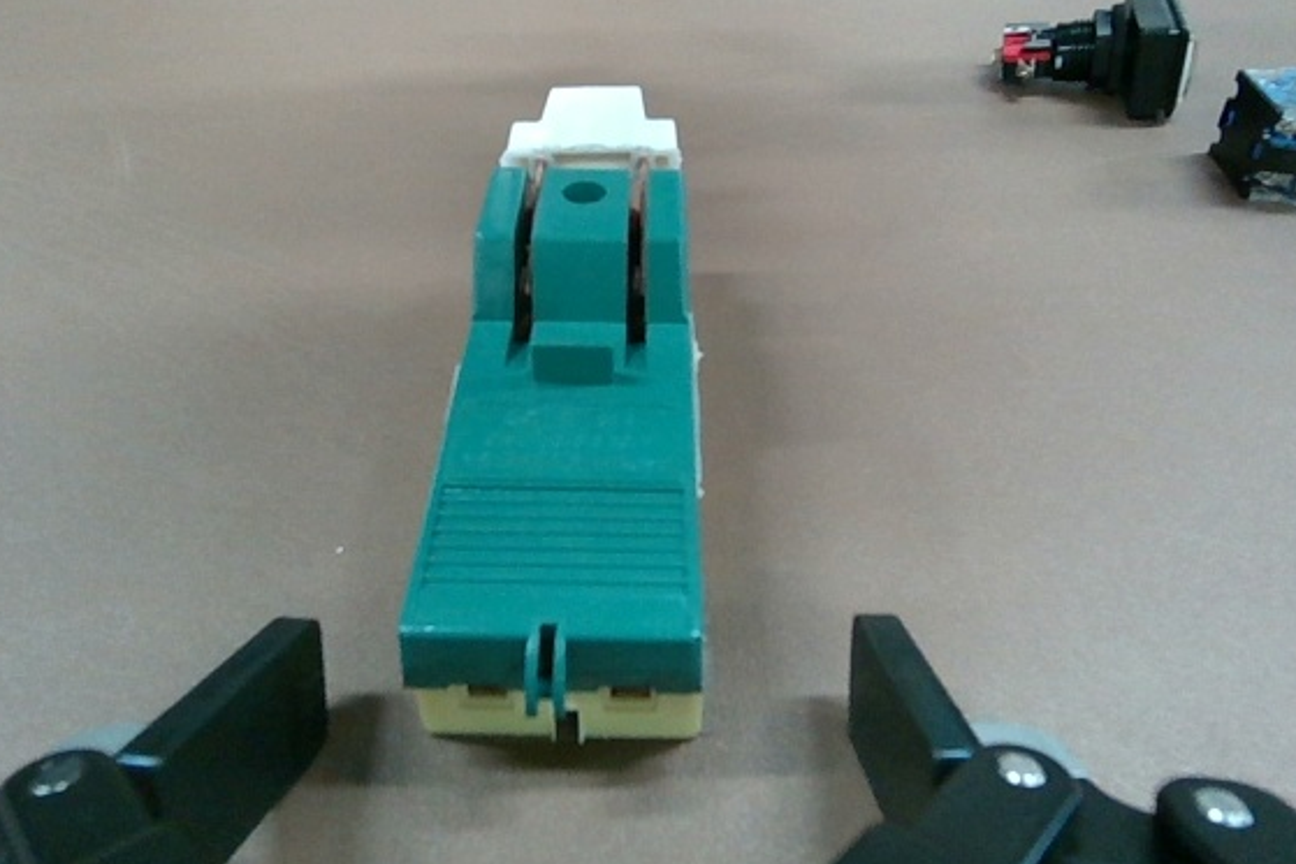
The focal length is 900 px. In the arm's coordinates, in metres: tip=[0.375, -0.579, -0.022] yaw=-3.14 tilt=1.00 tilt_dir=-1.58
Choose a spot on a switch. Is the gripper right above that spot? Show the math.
Switch: pixel (569, 457)
Spot straight below the gripper: (586, 664)
Error right in the image ~ -0.002 m
Error up in the image ~ 0.010 m
Image right, in the arm's axes = (cos(yaw), sin(yaw)) = (cos(-3.14), sin(-3.14)) = (-1.000, -0.002)
Image up, in the arm's axes = (-sin(yaw), cos(yaw)) = (0.002, -1.000)
Move = error right * image right + error up * image up = -0.002 * (-1.000, -0.002) + 0.010 * (0.002, -1.000) = (0.002, -0.010) m
Target = tip + move = (0.375, -0.579) + (0.002, -0.010) = (0.377, -0.589) m
Length of the move = sqrt(0.002**2 + (-0.010)**2) = 0.010 m
Lined up (within 0.02 m)? 0.010 < 0.02, so yes
